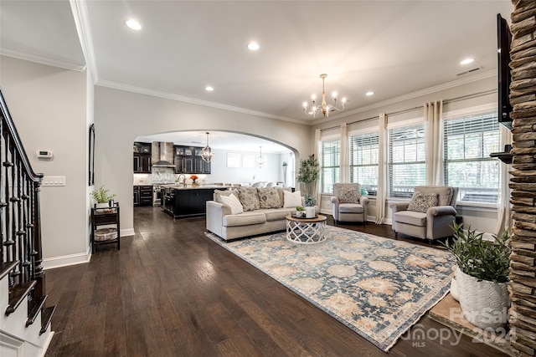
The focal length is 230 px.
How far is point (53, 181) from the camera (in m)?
2.971
